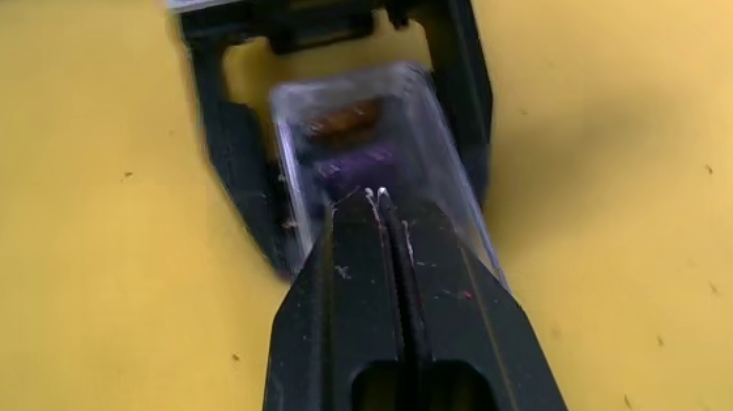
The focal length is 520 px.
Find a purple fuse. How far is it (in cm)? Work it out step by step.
Location: (367, 167)
Endpoints: (320, 181), (396, 162)
Size in the image = sqrt((396 - 320)^2 + (181 - 162)^2) = 78 px
Actual size ≈ 2.2 cm
Depth = focal length * actual size / size in the image = 520 * 2.2 / 78 = 14.7 cm
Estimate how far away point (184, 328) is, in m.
0.14
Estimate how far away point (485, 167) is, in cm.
14.5
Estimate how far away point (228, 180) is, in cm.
13.8
